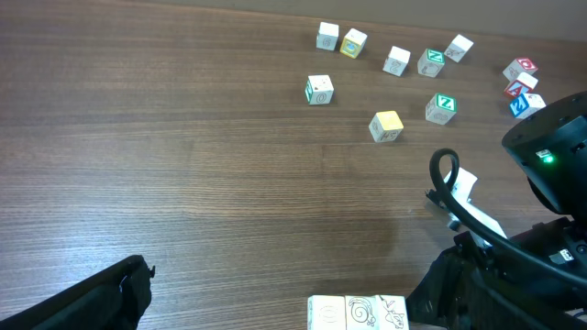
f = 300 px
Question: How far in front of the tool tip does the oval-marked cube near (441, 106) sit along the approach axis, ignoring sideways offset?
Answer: about 34.7 centimetres

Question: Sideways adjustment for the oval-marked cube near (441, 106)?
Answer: right: 21.0 centimetres

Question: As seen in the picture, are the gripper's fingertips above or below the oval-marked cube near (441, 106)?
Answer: below

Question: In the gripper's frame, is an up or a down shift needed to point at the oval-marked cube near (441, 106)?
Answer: down

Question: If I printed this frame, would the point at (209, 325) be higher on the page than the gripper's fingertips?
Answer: no

